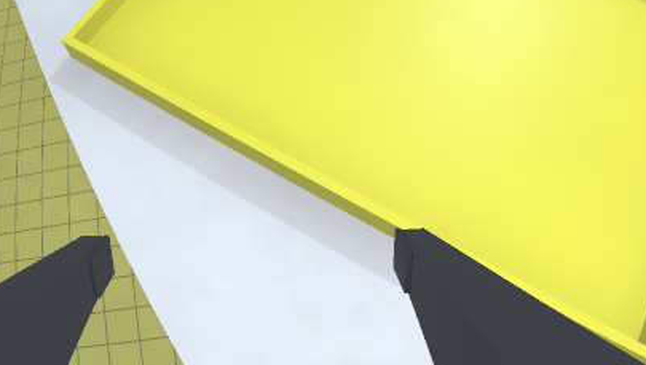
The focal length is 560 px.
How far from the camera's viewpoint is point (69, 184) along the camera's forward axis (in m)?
0.230

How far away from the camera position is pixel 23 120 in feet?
0.795

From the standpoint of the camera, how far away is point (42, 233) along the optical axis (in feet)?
0.726

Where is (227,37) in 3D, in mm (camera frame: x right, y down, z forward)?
(-45, -69, 255)

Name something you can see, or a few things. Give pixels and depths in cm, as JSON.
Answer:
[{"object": "tray", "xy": [433, 70], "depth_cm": 24.9}]

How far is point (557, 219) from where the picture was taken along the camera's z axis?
0.222 metres

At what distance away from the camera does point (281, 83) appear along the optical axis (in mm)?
246

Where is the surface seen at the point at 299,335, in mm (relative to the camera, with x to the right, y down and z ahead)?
(-9, 59, 208)

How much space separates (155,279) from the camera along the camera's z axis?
21.5 centimetres

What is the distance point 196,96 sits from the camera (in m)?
0.243

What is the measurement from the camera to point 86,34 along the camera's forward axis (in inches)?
9.87
